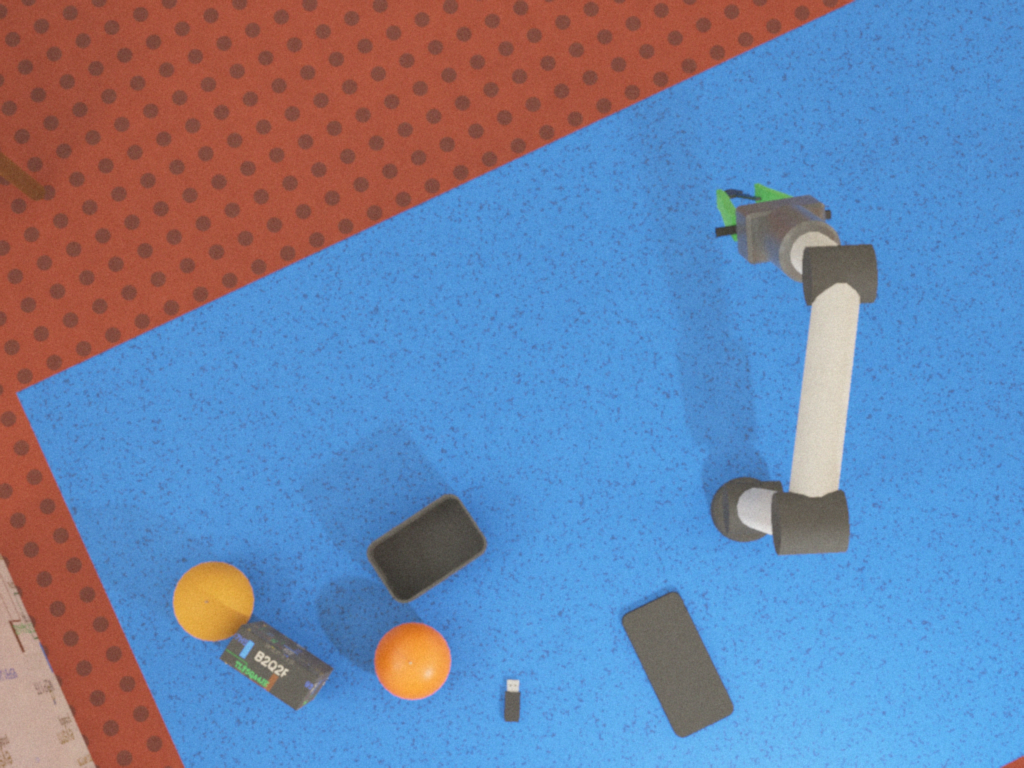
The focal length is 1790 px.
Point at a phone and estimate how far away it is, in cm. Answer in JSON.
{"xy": [677, 664], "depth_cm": 187.9}
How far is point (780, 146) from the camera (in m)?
1.945
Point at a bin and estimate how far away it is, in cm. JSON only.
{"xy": [426, 548], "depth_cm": 189.6}
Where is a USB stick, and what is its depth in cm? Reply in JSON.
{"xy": [512, 702], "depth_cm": 187.5}
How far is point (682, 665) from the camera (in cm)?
187.9
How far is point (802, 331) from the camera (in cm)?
192.4
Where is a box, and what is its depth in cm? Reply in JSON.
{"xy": [276, 664], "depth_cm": 173.3}
